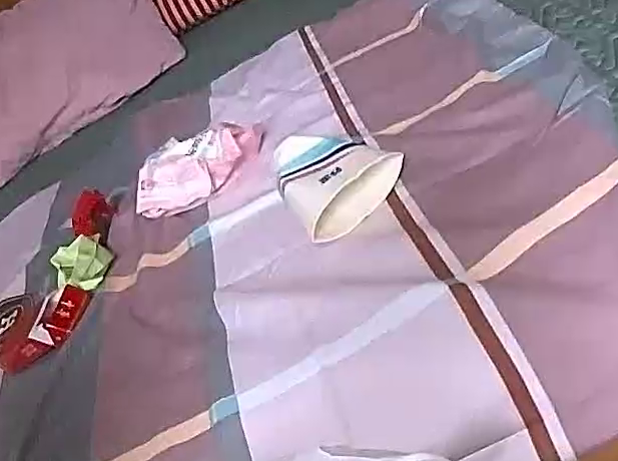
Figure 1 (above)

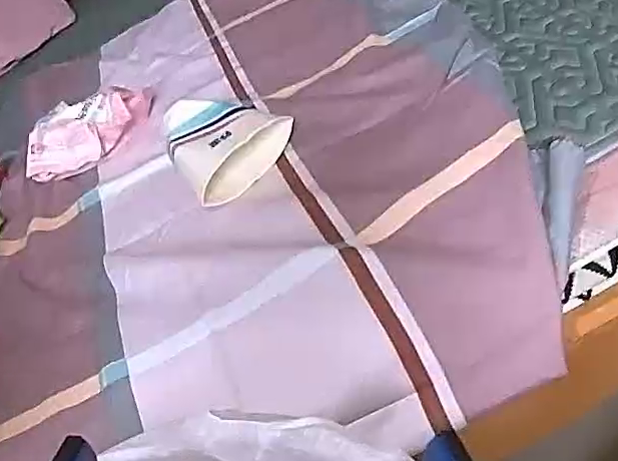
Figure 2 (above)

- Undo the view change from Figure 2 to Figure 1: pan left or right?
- Right
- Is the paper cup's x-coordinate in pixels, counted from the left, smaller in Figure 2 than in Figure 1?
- Yes
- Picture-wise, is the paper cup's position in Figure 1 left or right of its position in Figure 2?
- Right
